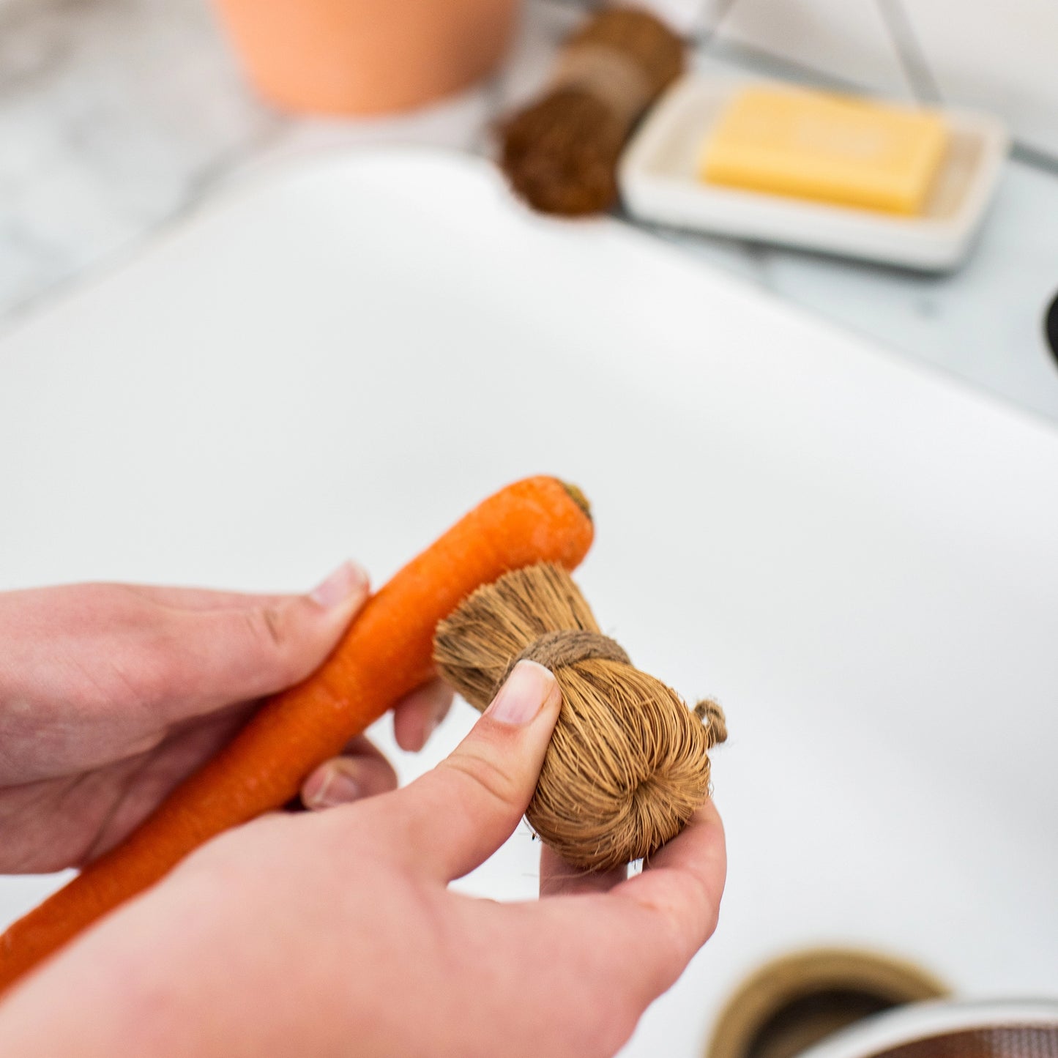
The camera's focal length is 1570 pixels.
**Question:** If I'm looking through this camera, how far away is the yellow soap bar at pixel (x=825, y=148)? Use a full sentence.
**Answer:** Measured from the camera, the yellow soap bar at pixel (x=825, y=148) is 524mm away.

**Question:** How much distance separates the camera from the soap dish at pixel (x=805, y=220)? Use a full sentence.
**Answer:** From the lens, the soap dish at pixel (x=805, y=220) is about 520mm away.

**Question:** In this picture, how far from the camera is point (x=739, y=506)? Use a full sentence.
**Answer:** Looking through the camera, point (x=739, y=506) is about 546mm away.

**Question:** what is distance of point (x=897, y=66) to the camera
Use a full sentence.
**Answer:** The distance from the camera to point (x=897, y=66) is 576mm.

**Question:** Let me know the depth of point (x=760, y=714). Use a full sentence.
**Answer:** Looking through the camera, point (x=760, y=714) is about 512mm away.

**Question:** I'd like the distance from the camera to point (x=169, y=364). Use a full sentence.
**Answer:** The distance from the camera to point (x=169, y=364) is 604mm.

